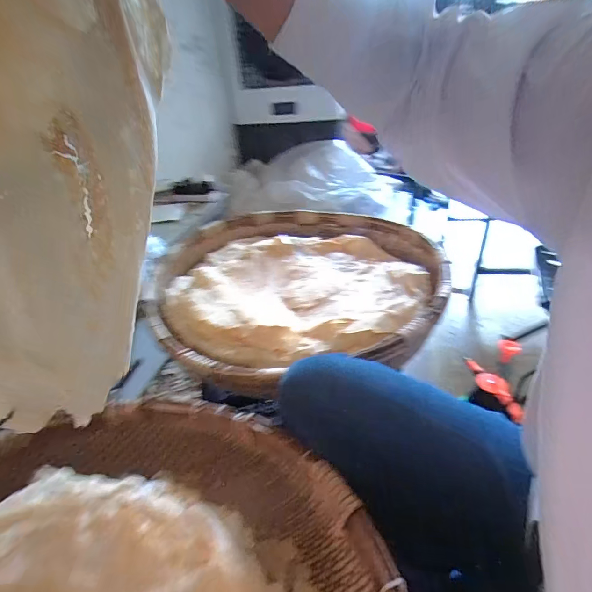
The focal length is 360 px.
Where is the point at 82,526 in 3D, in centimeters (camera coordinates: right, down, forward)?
(-25.6, 27.6, 43.5)

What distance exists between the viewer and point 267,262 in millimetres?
961

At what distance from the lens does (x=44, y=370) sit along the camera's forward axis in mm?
322

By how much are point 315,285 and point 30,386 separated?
0.624 m

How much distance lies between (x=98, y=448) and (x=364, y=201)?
1.709 m

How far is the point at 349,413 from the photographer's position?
21.66 inches

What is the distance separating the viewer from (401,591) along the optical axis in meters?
0.326

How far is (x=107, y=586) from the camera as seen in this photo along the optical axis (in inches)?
15.54

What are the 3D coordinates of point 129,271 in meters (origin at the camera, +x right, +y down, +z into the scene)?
(-0.164, -0.024, 0.357)

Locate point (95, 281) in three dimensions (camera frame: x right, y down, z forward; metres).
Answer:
(-0.184, -0.013, 0.332)

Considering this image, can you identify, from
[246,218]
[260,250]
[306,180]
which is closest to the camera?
[260,250]

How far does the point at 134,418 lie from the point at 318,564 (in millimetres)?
342

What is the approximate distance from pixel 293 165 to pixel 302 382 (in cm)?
168.3

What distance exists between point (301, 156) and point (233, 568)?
6.308ft

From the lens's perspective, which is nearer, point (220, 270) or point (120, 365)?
point (120, 365)

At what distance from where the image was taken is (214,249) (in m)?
1.046

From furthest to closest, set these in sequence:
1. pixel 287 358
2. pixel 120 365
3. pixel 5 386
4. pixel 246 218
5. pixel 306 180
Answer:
pixel 306 180 → pixel 246 218 → pixel 287 358 → pixel 120 365 → pixel 5 386

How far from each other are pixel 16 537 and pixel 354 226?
3.323ft

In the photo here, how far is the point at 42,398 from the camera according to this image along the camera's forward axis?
33.0 cm

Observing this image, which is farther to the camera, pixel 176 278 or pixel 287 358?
pixel 176 278

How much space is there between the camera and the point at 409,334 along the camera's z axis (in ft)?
2.043

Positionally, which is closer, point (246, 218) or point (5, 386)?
point (5, 386)

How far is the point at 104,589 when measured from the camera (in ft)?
1.290
